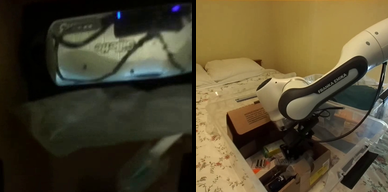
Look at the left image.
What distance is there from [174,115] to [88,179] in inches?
2.62

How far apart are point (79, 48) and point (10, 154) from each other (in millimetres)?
62

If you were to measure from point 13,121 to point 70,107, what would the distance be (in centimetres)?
3.1

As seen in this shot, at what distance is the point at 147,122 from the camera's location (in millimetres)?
152

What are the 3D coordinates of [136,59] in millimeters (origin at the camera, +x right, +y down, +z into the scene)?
(18, -16, 166)

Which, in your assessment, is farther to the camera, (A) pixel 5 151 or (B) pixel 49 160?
(B) pixel 49 160

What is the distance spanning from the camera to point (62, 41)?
0.555ft

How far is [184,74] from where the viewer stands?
0.539 feet

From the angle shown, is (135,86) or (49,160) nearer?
(135,86)

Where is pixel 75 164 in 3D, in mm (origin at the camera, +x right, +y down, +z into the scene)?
(-12, 39, 193)

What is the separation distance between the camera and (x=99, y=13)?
16.7 cm

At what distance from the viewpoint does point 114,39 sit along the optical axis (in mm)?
166

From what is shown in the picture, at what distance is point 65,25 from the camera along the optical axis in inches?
6.64

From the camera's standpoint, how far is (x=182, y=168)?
0.550 feet

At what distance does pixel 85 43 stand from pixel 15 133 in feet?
0.186

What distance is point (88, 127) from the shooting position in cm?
15.8

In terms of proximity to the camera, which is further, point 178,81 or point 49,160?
point 49,160

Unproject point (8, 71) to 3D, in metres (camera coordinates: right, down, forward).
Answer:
(-0.043, -0.012, 0.164)

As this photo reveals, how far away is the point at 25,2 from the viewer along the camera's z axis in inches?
6.75

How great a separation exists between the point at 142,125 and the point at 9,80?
6.6cm

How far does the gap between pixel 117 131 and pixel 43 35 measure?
6.1cm
